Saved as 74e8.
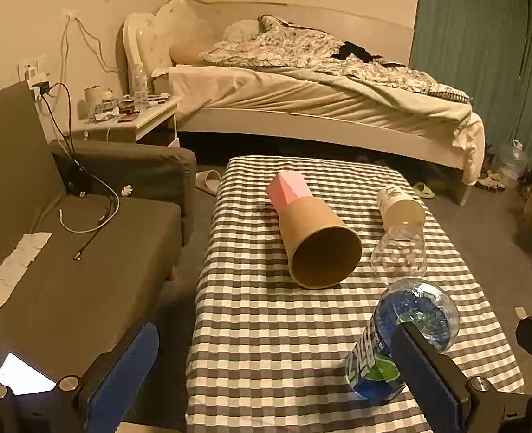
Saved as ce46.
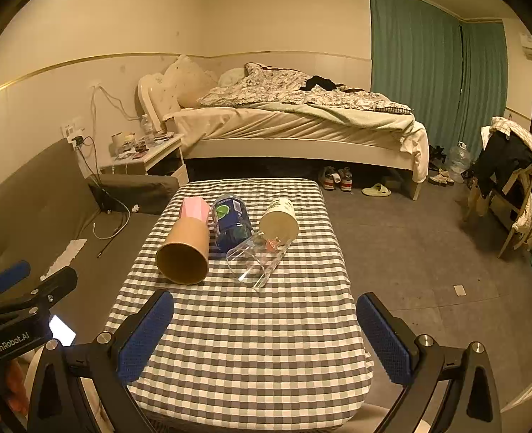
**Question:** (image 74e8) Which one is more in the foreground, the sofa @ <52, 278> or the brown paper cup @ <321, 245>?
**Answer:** the brown paper cup

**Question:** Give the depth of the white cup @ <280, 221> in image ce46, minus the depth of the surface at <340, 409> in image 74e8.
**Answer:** 17.5 centimetres

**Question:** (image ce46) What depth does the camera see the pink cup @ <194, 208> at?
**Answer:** 41.9 centimetres

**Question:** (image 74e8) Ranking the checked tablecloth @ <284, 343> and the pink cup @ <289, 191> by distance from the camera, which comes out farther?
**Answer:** the pink cup

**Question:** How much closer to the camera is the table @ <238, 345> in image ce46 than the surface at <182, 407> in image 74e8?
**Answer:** 36.4 centimetres

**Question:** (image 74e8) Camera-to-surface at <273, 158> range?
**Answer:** 61.6 centimetres

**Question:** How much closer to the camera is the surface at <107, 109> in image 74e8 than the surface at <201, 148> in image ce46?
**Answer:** 48.6 centimetres

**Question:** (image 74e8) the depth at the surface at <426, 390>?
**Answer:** 7.2 centimetres

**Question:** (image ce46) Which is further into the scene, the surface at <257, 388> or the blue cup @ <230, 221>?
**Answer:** the blue cup @ <230, 221>

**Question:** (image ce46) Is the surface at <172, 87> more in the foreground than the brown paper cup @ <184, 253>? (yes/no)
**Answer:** no

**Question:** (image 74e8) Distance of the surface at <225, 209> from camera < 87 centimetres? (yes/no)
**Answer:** yes

